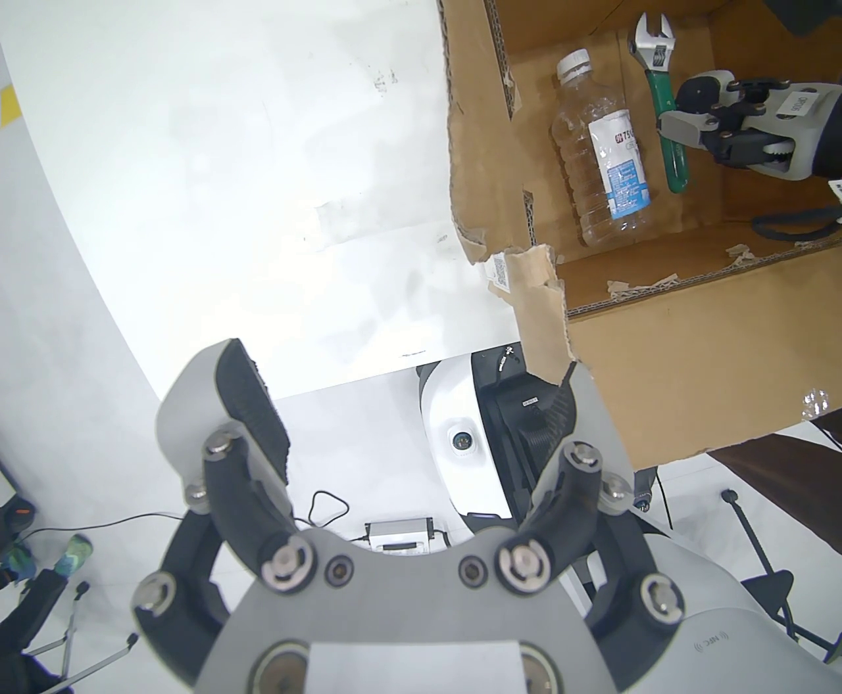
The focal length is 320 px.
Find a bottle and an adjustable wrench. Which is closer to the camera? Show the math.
Bottle: pixel (592, 126), depth ≈ 27.3 cm
Adjustable wrench: pixel (653, 51), depth ≈ 23.1 cm
Compare the depths: 23.1 < 27.3
Closer: adjustable wrench
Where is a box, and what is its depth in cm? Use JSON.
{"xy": [714, 346], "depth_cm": 21.8}
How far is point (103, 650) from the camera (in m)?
1.609
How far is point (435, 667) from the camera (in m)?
0.047
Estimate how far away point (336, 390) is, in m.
1.127
